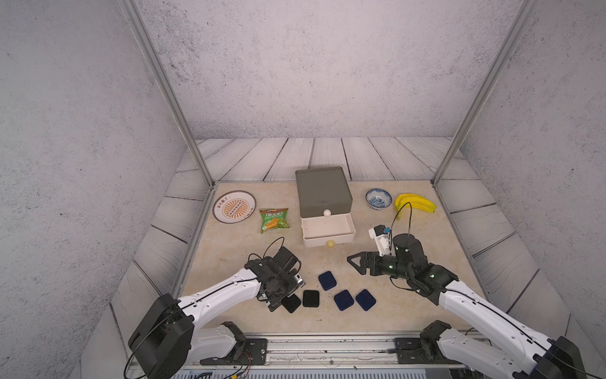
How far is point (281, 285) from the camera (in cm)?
70.1
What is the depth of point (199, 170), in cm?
117.1
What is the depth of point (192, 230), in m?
1.101
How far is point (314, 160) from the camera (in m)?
1.183
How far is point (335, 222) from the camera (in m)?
0.967
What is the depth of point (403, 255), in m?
0.617
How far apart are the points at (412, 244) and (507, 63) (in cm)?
74.7
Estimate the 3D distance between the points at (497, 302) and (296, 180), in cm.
87.4
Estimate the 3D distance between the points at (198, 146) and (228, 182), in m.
0.240
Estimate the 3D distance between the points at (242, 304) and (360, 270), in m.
0.453
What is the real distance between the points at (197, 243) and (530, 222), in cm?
121.5
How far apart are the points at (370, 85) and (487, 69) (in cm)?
41.6
